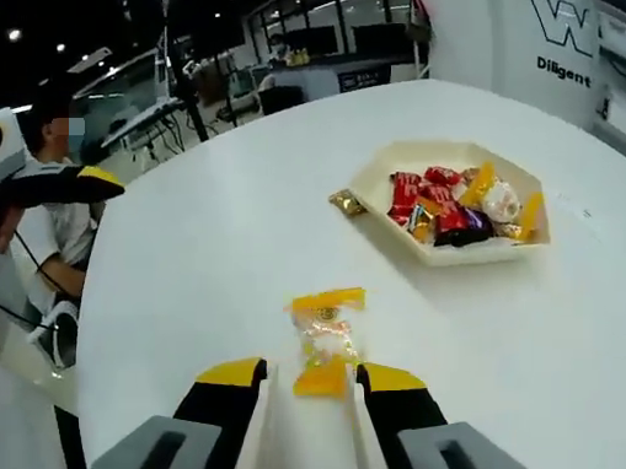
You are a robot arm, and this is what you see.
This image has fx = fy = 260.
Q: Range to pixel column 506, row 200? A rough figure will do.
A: 0.18 meters.
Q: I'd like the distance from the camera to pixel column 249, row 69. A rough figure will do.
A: 4.05 meters.
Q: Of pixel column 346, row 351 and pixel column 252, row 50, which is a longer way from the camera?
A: Pixel column 252, row 50.
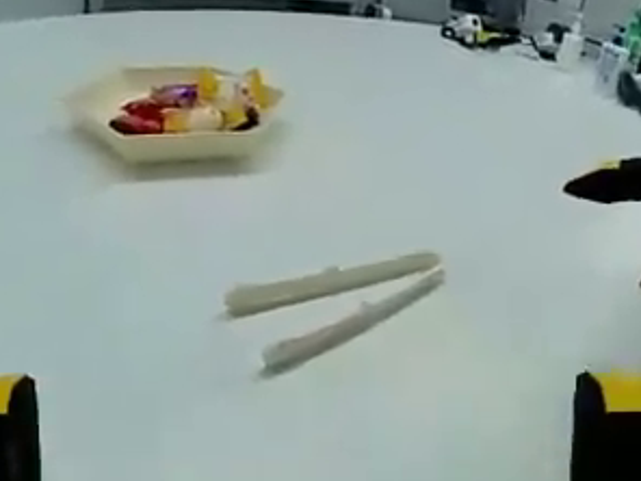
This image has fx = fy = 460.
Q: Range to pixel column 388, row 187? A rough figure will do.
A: 0.40 meters.
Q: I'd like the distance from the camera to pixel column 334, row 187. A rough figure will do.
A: 0.38 meters.
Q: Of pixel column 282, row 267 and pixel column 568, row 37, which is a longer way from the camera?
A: Pixel column 568, row 37.
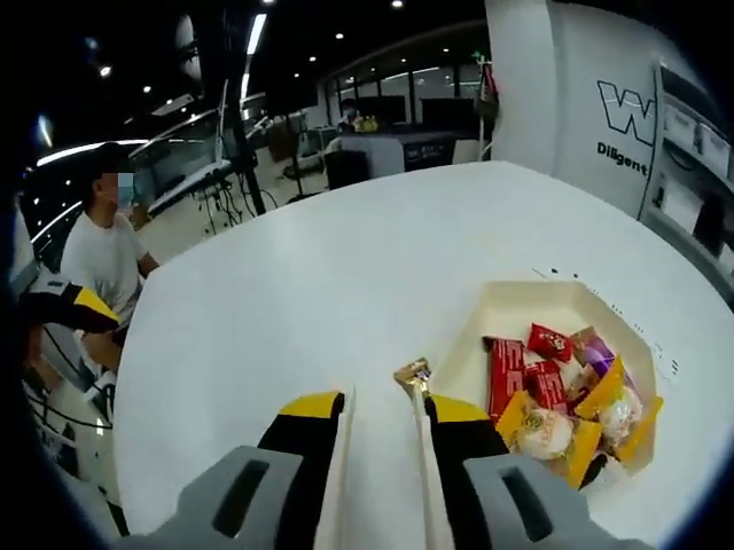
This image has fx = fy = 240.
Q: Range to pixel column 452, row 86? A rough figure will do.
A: 2.51 meters.
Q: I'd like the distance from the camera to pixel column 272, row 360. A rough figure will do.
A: 0.20 meters.
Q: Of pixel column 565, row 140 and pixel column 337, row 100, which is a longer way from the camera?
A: Pixel column 337, row 100.
